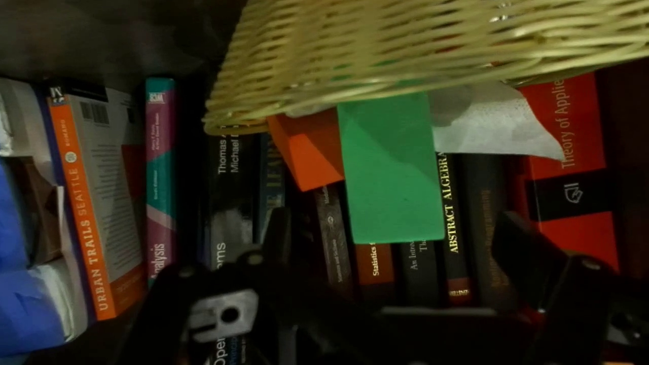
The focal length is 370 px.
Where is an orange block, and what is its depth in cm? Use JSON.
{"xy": [305, 135], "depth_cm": 18.7}
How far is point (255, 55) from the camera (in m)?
0.16
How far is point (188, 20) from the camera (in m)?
0.20
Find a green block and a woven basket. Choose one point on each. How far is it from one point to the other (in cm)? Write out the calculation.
Green block: pixel (386, 132), depth ~ 15.1 cm
Woven basket: pixel (321, 51), depth ~ 13.9 cm
Gap in the image plane ~ 3.9 cm
Depth gap = 15.1 - 13.9 = 1.2 cm
Total distance = sqrt(gap in the image plane**2 + depth gap**2) = sqrt(3.9**2 + 1.2**2) = 4.1 cm
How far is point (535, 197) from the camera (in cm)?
25.4
